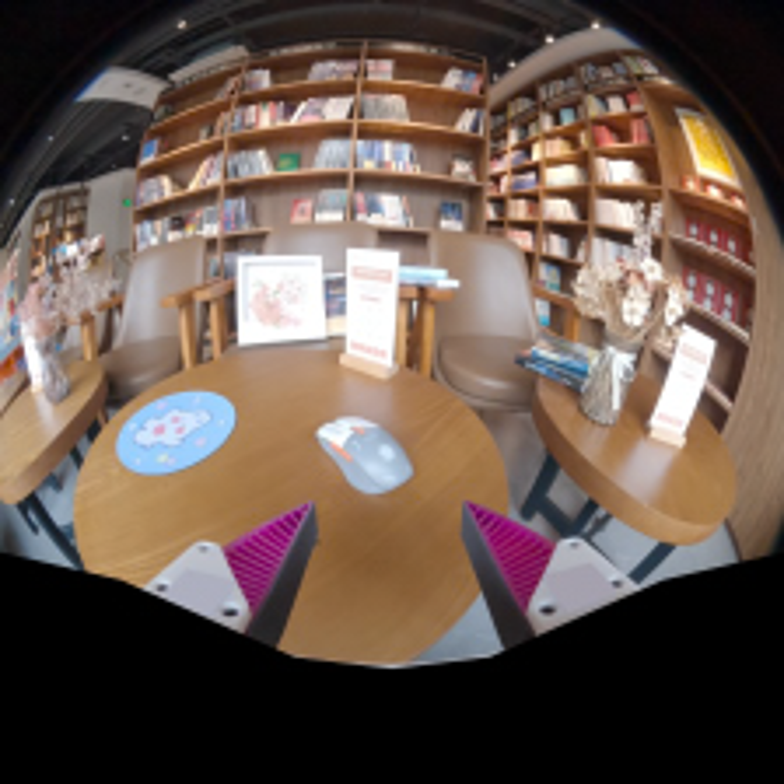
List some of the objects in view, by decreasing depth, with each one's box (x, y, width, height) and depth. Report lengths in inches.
book: [438, 200, 28, 31], 72.3 in
book: [290, 196, 25, 28], 71.2 in
book: [276, 150, 25, 22], 61.7 in
brown leather chair: [430, 231, 109, 182], 44.9 in
brown leather chair: [196, 220, 182, 137], 40.6 in
brown leather chair: [98, 238, 108, 168], 37.5 in
white framed picture: [234, 256, 92, 90], 35.3 in
white sign stand: [340, 248, 59, 130], 18.8 in
glass vase: [581, 329, 63, 98], 16.5 in
round blue mouse pad: [116, 392, 118, 84], 13.6 in
gray computer mouse: [315, 416, 98, 78], 11.9 in

